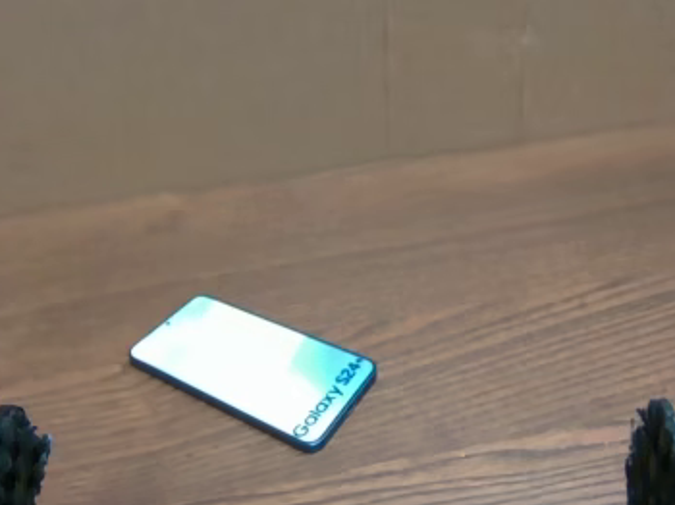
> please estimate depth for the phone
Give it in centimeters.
39.2cm
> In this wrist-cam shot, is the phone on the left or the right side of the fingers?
Left
